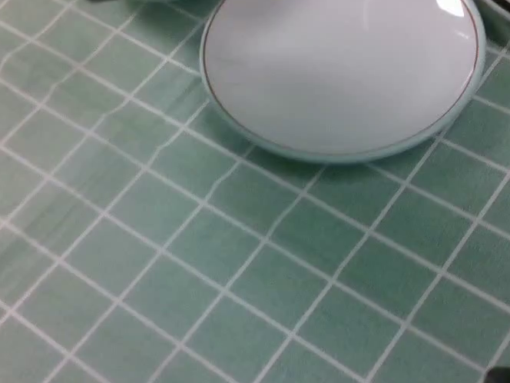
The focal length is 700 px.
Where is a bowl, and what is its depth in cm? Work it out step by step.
Location: (344, 45)
Edges: (200, 54), (484, 54)
Apparent span = 484 - 200 = 284 px
Actual span: about 18.3 cm
Distance from the camera = focal length * actual span / apparent span = 700 * 18.3 / 284 = 45.1 cm
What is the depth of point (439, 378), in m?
0.368
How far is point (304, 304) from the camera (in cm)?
39.3
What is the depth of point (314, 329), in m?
0.386
